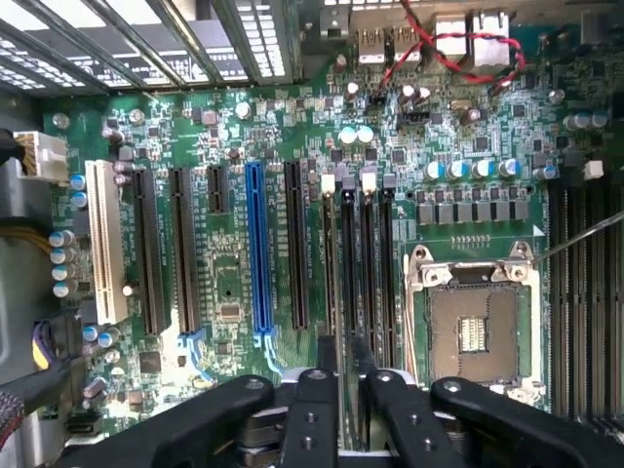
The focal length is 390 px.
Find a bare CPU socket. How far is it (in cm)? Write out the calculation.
Position in the image: (475, 322)
Edge pixels: (431, 334), (516, 334)
Size in pixels = 516 - 431 = 85 px
Actual size ≈ 4.8 cm
Distance from the camera = focal length * actual size / size in pixels = 390 * 4.8 / 85 = 22.0 cm
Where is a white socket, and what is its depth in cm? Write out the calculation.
Position in the image: (102, 244)
Edge pixels: (99, 160), (113, 324)
Size in pixels = sqrt((113 - 99)^2 + (324 - 160)^2) = 165 px
Actual size ≈ 8.5 cm
Distance from the camera = focal length * actual size / size in pixels = 390 * 8.5 / 165 = 20.1 cm
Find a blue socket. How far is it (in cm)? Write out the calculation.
Position in the image: (256, 248)
Edge pixels: (253, 161), (264, 335)
Size in pixels = sqrt((264 - 253)^2 + (335 - 161)^2) = 174 px
Actual size ≈ 9.2 cm
Distance from the camera = focal length * actual size / size in pixels = 390 * 9.2 / 174 = 20.6 cm
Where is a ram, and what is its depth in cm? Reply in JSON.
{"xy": [331, 283], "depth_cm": 21.0}
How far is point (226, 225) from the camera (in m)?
0.210
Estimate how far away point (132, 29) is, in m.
0.142
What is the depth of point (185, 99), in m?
0.206
